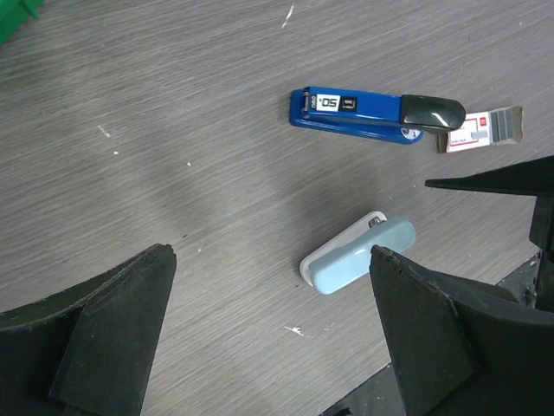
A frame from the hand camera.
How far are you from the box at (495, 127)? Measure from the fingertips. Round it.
approx. 0.38 m
